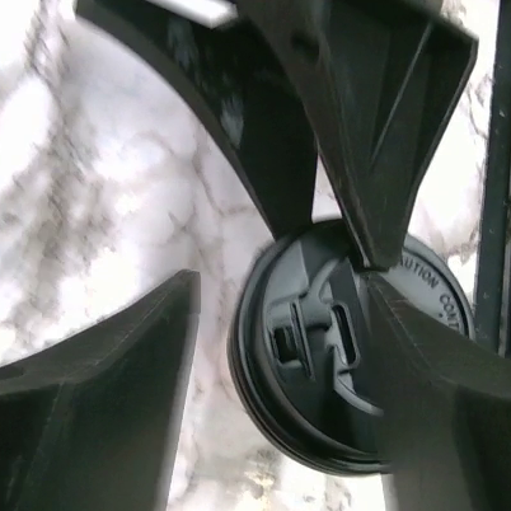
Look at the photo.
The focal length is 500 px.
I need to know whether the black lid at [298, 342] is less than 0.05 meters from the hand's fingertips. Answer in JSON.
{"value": true}

